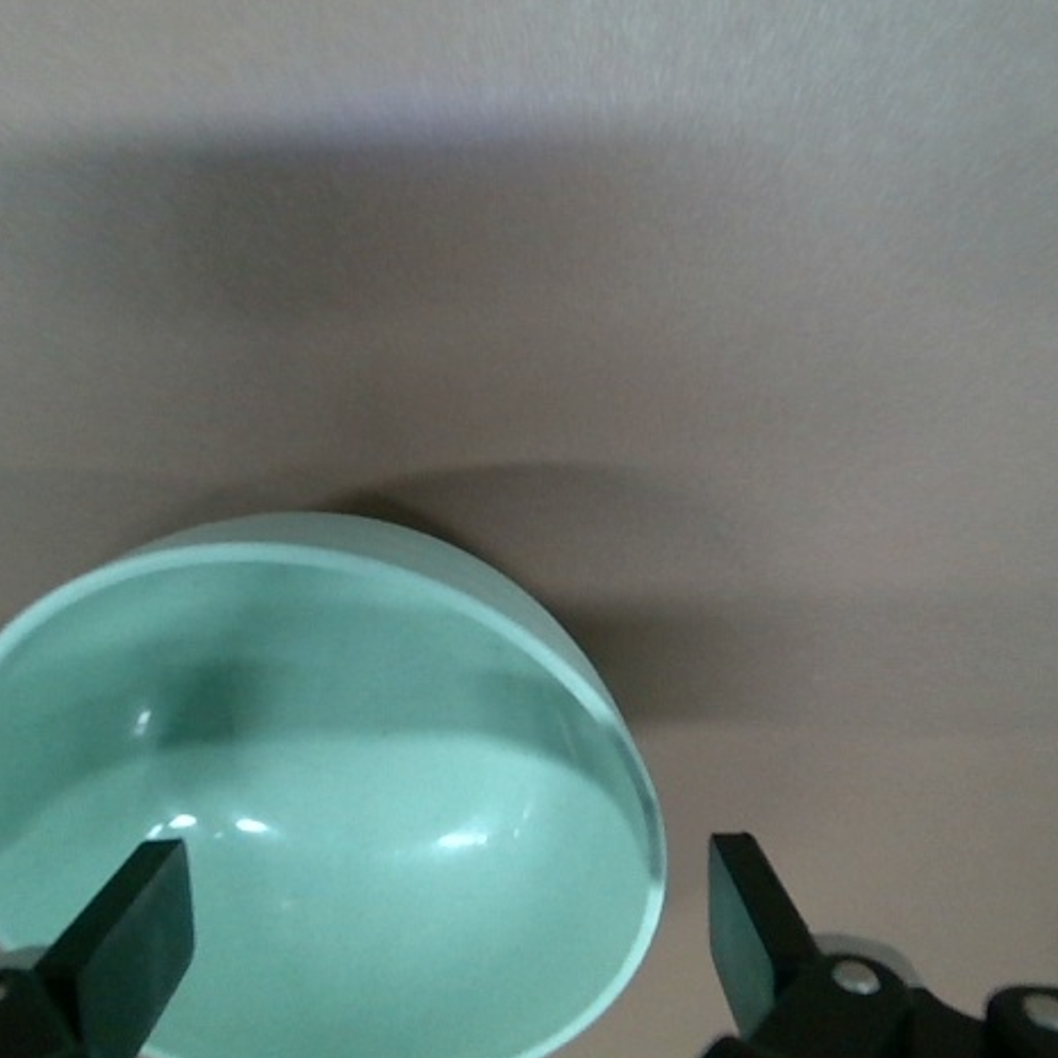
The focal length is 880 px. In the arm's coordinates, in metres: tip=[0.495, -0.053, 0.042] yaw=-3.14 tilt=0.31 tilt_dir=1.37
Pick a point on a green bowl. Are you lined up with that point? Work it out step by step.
Green bowl: pixel (301, 799)
Where the gripper would land: (474, 705)
Offset right in the picture ≈ -0.043 m
Offset up in the picture ≈ -0.027 m
Picture right, in the arm's axes = (cos(yaw), sin(yaw)) = (cos(-3.14), sin(-3.14)) = (-1.000, -0.002)
Picture up, in the arm's axes = (-sin(yaw), cos(yaw)) = (0.002, -1.000)
Move = offset right × picture right + offset up × picture up = -0.043 × (-1.000, -0.002) + (-0.027) × (0.002, -1.000) = (0.043, 0.027) m
Goal = tip + move = (0.495, -0.053) + (0.043, 0.027) = (0.538, -0.026) m
Length of the move = √(0.043² + 0.027²) = 0.051 m
Lined up (within 0.02 m)? 0.051 ≥ 0.02, so no
